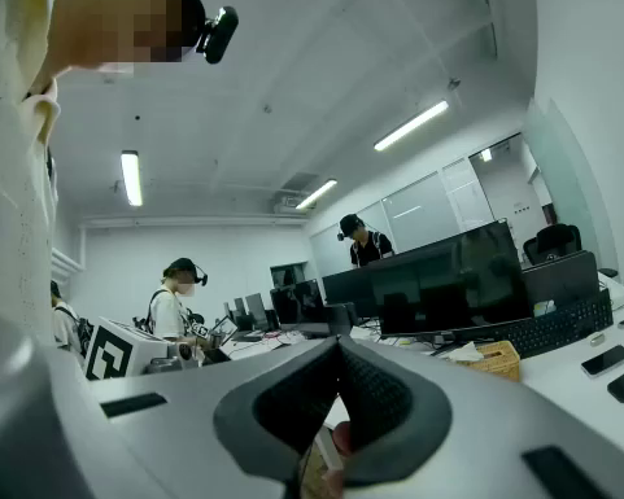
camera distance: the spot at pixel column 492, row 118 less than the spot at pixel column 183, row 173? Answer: yep
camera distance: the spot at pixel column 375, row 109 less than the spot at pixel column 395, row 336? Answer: nope
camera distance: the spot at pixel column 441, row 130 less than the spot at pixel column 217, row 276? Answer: yep
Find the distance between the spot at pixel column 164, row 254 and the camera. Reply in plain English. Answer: The spot at pixel column 164, row 254 sits 3.3 metres from the camera.
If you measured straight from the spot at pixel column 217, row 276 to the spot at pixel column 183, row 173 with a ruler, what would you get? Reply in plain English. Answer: Measured point to point, the spot at pixel column 217, row 276 and the spot at pixel column 183, row 173 are 2.0 metres apart.
